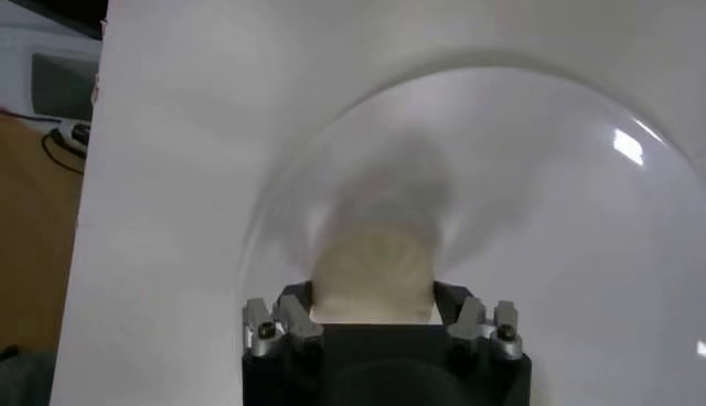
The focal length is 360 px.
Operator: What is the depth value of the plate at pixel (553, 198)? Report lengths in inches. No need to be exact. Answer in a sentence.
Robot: Looking through the camera, the plate at pixel (553, 198) is about 10 in away.
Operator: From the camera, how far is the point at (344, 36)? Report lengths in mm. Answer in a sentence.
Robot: The range from the camera to the point at (344, 36) is 248 mm.
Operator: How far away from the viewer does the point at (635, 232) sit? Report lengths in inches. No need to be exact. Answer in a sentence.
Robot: From the viewpoint of this photo, the point at (635, 232) is 10 in away.
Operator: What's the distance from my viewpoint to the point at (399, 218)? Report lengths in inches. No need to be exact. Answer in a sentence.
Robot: Measured from the camera, the point at (399, 218) is 10 in away.
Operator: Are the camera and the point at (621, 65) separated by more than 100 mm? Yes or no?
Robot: Yes.
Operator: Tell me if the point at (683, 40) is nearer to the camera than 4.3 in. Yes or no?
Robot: No.
